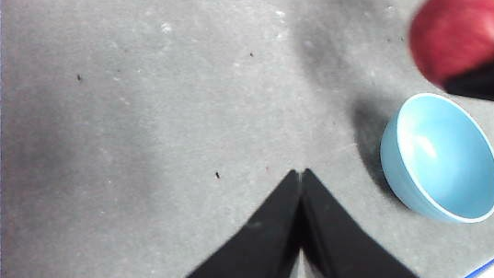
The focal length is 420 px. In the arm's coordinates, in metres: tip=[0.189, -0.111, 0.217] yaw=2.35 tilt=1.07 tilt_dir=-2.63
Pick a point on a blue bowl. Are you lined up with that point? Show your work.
Blue bowl: at (441, 157)
Spot straight below the gripper: below the picture
Gap right in the picture ≈ 0.249 m
Gap up in the picture ≈ 0.147 m
Picture right, in the arm's axes = (cos(yaw), sin(yaw)) = (cos(2.35), sin(2.35)) = (-0.703, 0.711)
Picture up, in the arm's axes = (-sin(yaw), cos(yaw)) = (-0.711, -0.703)
Move = gap right * picture right + gap up * picture up = 0.249 * (-0.703, 0.711) + 0.147 * (-0.711, -0.703) = (-0.280, 0.074) m
Goal = tip + move = (0.189, -0.111) + (-0.280, 0.074) = (-0.091, -0.037) m
Distance to move = sqrt((-0.280)^2 + 0.074^2) = 0.290 m
Lined up (within 0.02 m)? 0.290 >= 0.02, so no
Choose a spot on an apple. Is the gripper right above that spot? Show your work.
Apple: at (465, 28)
Spot straight below the gripper: below the picture
Gap right in the picture ≈ 0.119 m
Gap up in the picture ≈ 0.129 m
Picture right, in the arm's axes = (cos(yaw), sin(yaw)) = (cos(2.35), sin(2.35)) = (-0.703, 0.711)
Picture up, in the arm's axes = (-sin(yaw), cos(yaw)) = (-0.711, -0.703)
Move = gap right * picture right + gap up * picture up = 0.119 * (-0.703, 0.711) + 0.129 * (-0.711, -0.703) = (-0.175, -0.006) m
Goal = tip + move = (0.189, -0.111) + (-0.175, -0.006) = (0.014, -0.117) m
Distance to move = sqrt((-0.175)^2 + (-0.006)^2) = 0.175 m
Lined up (within 0.02 m)? 0.175 >= 0.02, so no
